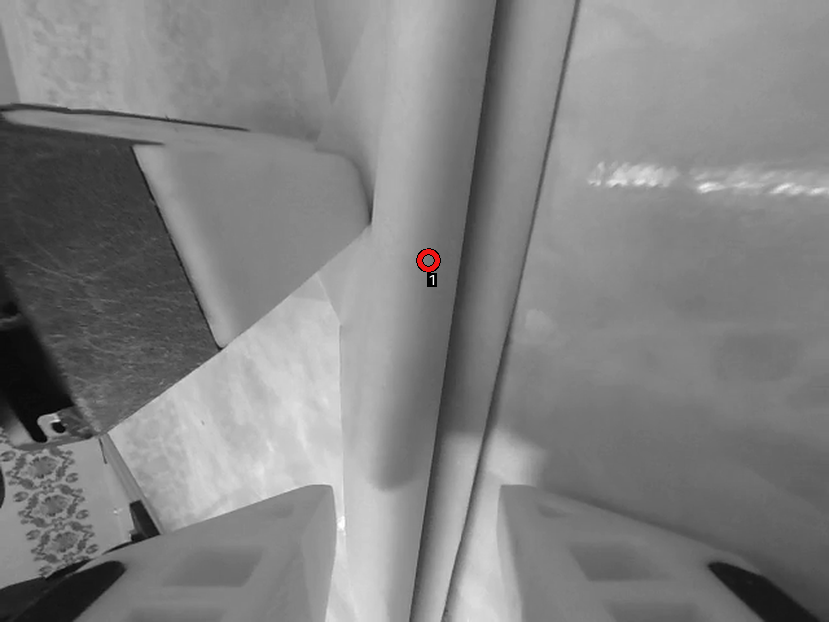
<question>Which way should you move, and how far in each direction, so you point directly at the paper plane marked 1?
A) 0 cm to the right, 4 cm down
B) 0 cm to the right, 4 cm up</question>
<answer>B)</answer>
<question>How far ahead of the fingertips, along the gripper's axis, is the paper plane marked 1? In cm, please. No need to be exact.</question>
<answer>1 cm</answer>
